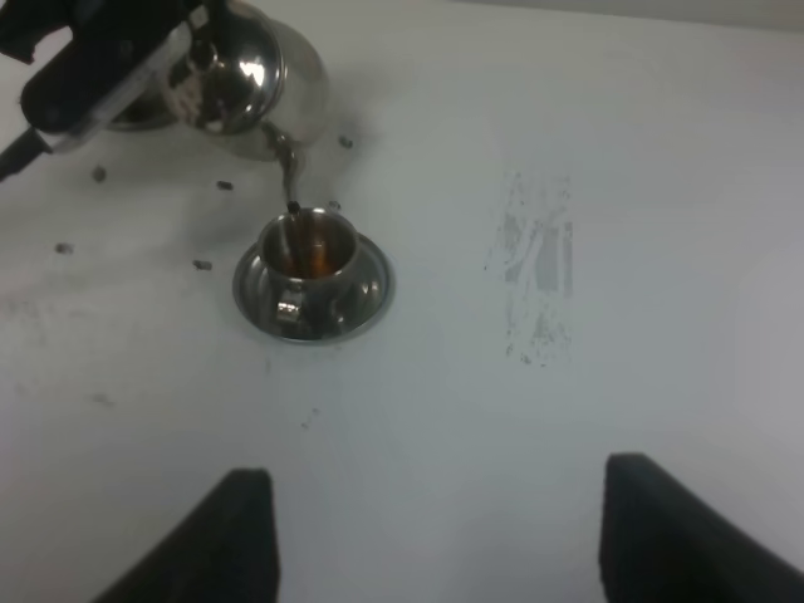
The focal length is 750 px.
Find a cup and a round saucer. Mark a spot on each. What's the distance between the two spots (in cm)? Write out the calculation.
Cup: at (308, 250), depth ≈ 45.4 cm
Round saucer: at (367, 298), depth ≈ 45.2 cm
Gap across the image ≈ 4.6 cm
Depth gap = 45.4 - 45.2 = 0.2 cm
Straight-line distance = sqrt(gap across the image^2 + depth gap^2) = sqrt(4.6^2 + 0.2^2) = 4.6 cm
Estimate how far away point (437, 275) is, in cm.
47.9
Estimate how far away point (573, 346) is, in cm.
44.8
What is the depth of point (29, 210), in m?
0.50
